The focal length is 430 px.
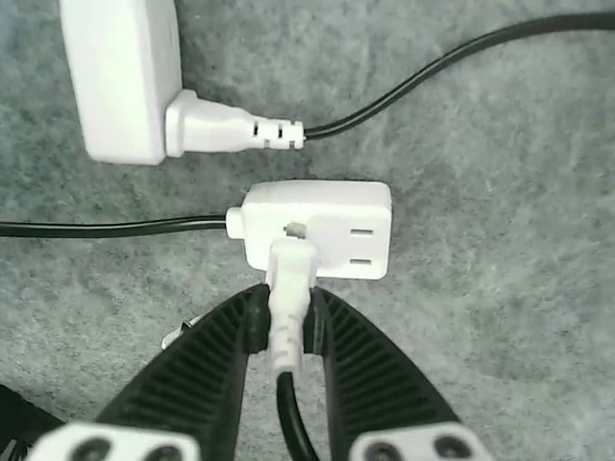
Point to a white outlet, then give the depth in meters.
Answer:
(332,226), 0.139 meters

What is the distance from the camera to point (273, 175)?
15.2 centimetres

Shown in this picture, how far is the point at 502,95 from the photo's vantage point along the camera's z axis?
13.1cm

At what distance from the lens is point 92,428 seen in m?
0.063

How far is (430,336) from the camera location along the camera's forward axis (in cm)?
18.7

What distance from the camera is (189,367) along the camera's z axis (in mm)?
90

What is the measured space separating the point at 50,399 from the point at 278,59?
0.223 m

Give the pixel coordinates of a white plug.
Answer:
(289, 279)

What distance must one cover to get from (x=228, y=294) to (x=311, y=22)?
0.365 feet

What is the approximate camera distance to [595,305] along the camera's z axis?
0.560 feet

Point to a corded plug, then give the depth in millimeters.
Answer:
[216, 130], 123 millimeters

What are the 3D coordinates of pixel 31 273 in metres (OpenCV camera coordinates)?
(-0.122, 0.018, 0.185)

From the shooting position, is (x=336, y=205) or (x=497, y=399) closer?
(x=336, y=205)

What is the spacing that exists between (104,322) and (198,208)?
82 mm

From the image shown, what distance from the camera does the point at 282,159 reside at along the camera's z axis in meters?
0.148

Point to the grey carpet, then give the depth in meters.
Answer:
(500,144), 0.139 meters

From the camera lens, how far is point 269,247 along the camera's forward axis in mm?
147

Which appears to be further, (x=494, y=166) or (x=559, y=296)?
(x=559, y=296)

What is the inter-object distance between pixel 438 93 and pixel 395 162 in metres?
0.025

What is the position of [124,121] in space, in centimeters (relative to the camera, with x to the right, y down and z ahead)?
(-5.0, -2.9, 11.4)

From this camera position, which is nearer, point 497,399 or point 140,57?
point 140,57
